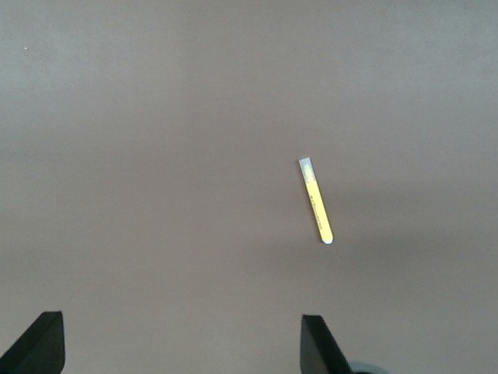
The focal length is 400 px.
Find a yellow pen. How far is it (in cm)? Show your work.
Location: (306, 165)
Opposite edges: (304, 158), (329, 243)
Apparent size = sqrt((329 - 304)**2 + (243 - 158)**2) = 89 px
True size ~ 13.4 cm
Distance = focal length * true size / apparent size = 400 * 13.4 / 89 = 60.2 cm
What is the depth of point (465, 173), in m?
0.597
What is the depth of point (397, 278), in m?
0.622
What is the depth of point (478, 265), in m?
0.622
